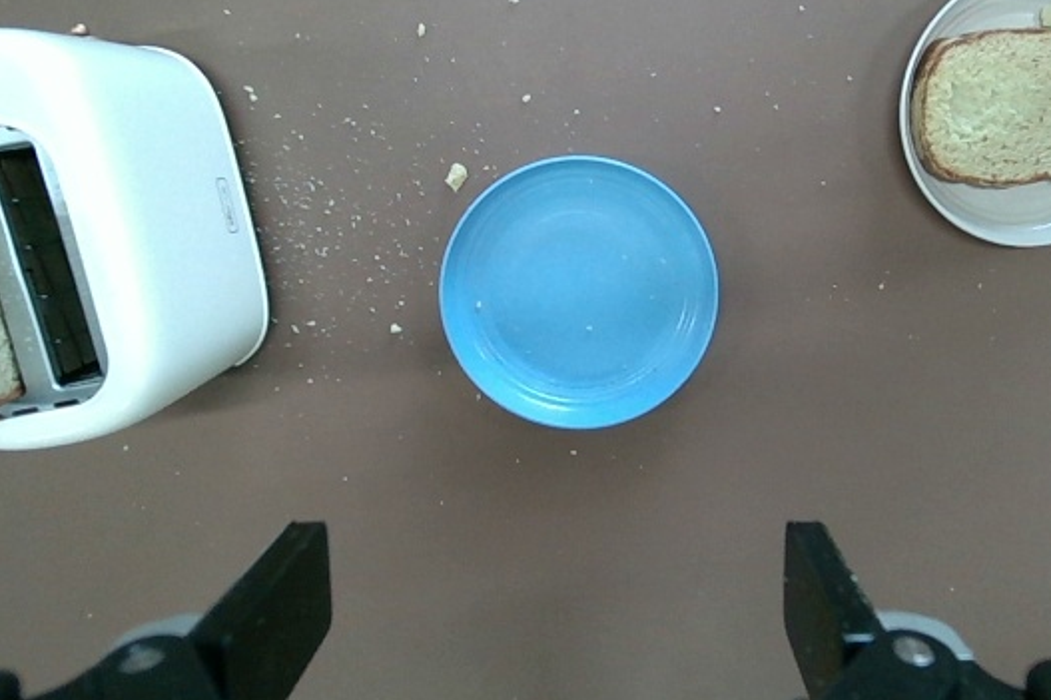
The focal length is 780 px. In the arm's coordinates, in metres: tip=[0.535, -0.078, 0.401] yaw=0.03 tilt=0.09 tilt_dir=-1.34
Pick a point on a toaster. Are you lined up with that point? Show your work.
Toaster: at (104, 186)
Where the gripper would land: (585, 237)
Gap right in the image: about -0.246 m
Gap up in the image: about 0.056 m
Image right, in the arm's axes = (cos(yaw), sin(yaw)) = (cos(0.03), sin(0.03)) = (1.000, 0.030)
Image up, in the arm's axes = (-sin(yaw), cos(yaw)) = (-0.030, 1.000)
Move = gap right * image right + gap up * image up = -0.246 * (1.000, 0.030) + 0.056 * (-0.030, 1.000) = (-0.248, 0.049) m
New position = tip + move = (0.535, -0.078) + (-0.248, 0.049) = (0.287, -0.029) m
Distance to move = sqrt((-0.248)^2 + 0.049^2) = 0.253 m
Lined up (within 0.02 m)? 0.253 >= 0.02, so no
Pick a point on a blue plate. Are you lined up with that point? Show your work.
Blue plate: at (577, 288)
Where the gripper would land: (585, 237)
Gap right in the image: about -0.007 m
Gap up in the image: about -0.038 m
Image right, in the arm's axes = (cos(yaw), sin(yaw)) = (cos(0.03), sin(0.03)) = (1.000, 0.030)
Image up, in the arm's axes = (-sin(yaw), cos(yaw)) = (-0.030, 1.000)
Move = gap right * image right + gap up * image up = -0.007 * (1.000, 0.030) + (-0.038) * (-0.030, 1.000) = (-0.006, -0.038) m
New position = tip + move = (0.535, -0.078) + (-0.006, -0.038) = (0.529, -0.116) m
Distance to move = sqrt((-0.006)^2 + (-0.038)^2) = 0.038 m
Lined up (within 0.02 m)? 0.038 >= 0.02, so no
